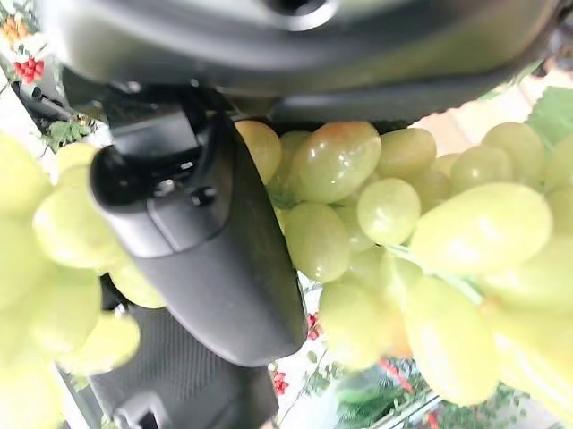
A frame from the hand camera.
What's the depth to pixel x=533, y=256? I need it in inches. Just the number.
2.8
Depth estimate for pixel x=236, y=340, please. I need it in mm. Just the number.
75
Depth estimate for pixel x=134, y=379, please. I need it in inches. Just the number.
6.1
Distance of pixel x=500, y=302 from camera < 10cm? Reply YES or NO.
YES
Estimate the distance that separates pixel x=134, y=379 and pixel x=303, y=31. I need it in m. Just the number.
0.187
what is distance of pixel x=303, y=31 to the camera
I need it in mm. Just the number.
42
